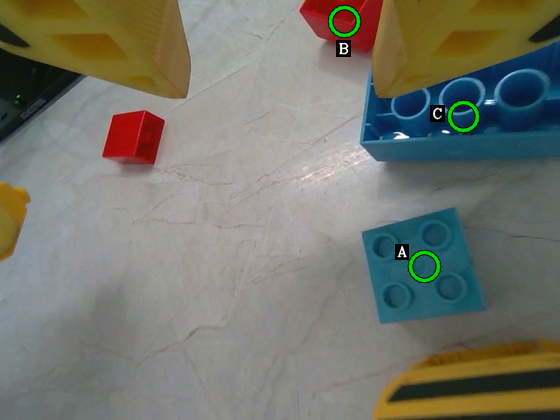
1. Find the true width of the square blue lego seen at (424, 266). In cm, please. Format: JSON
{"value_cm": 3.1}
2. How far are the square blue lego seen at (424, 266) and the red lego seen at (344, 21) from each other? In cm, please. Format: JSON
{"value_cm": 10.1}
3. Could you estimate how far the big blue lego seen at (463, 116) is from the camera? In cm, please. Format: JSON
{"value_cm": 10.8}
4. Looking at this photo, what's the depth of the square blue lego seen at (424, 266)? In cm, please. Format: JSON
{"value_cm": 10.7}
